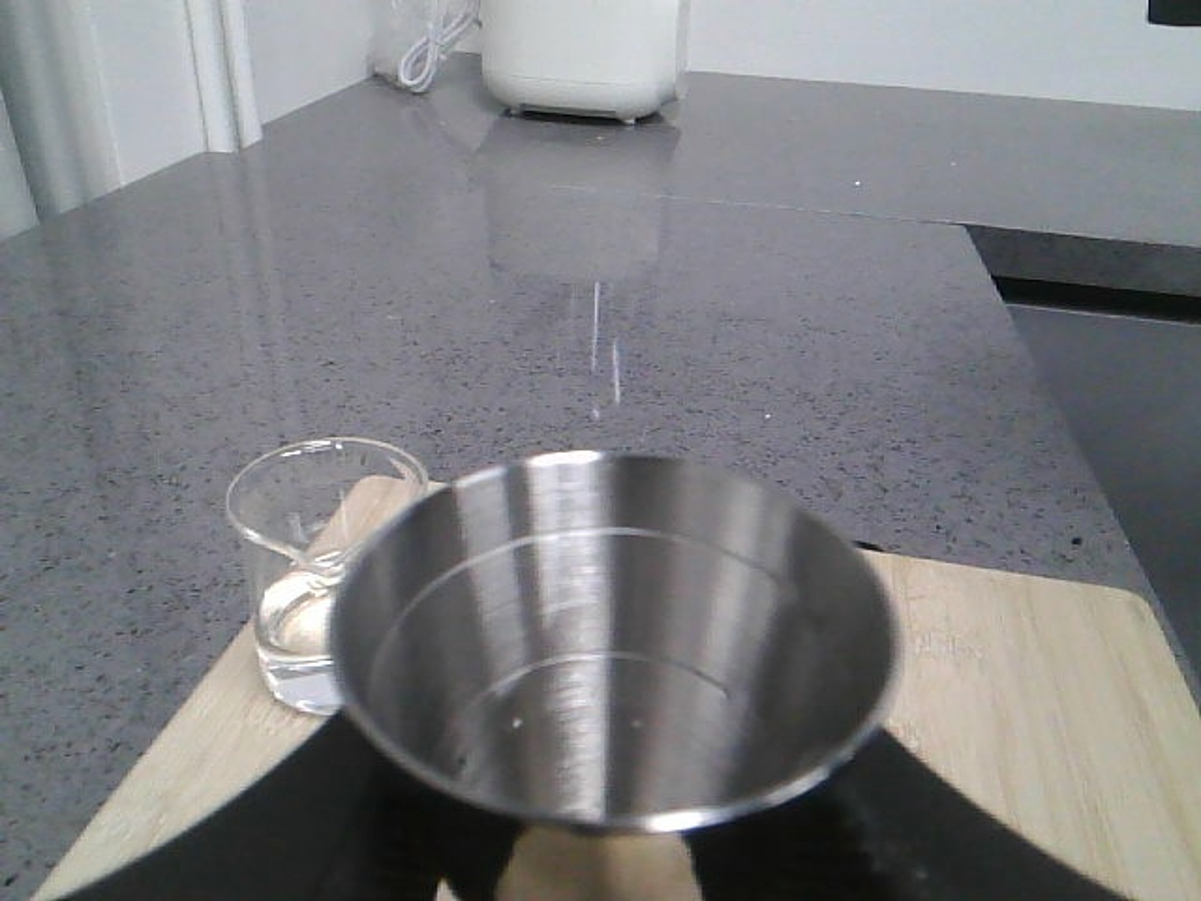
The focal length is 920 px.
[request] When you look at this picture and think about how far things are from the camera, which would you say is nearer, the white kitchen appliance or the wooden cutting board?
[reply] The wooden cutting board
